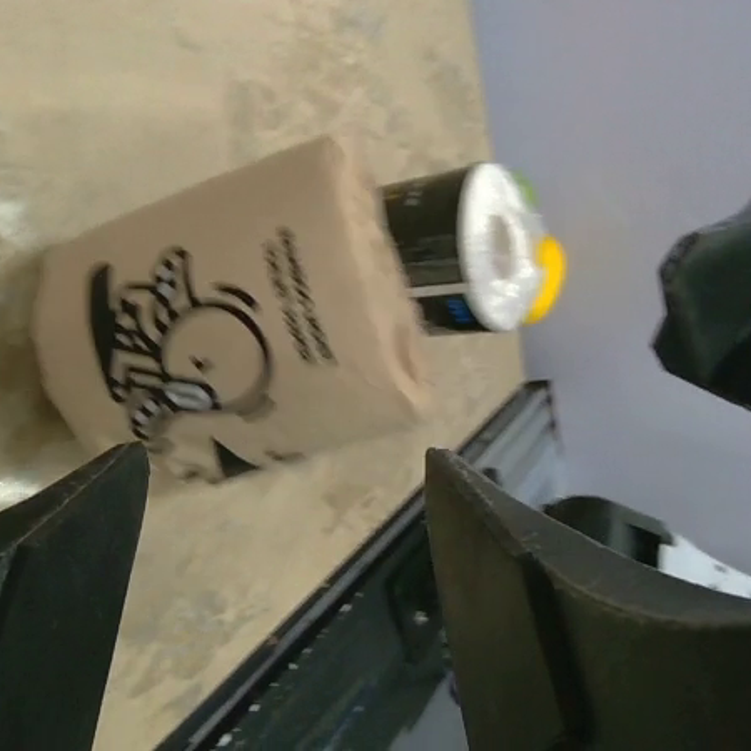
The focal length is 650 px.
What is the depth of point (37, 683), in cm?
8.9
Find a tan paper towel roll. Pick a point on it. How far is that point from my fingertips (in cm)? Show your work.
Where the fingertips would meet: pixel (283, 463), depth ≈ 14.8 cm
Tan paper towel roll: pixel (229, 326), depth ≈ 19.4 cm
Ahead = object depth - fingertip depth = 19.4 - 14.8 = 4.6 cm
Right of the fingertips ≈ -1.9 cm
Down from the fingertips ≈ -3.3 cm
Straight-line distance = √(ahead² + right² + down²) = √(4.6² + (-1.9)² + (-3.3)²) = 6.0 cm
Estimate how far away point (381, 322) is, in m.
0.181
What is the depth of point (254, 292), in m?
0.188
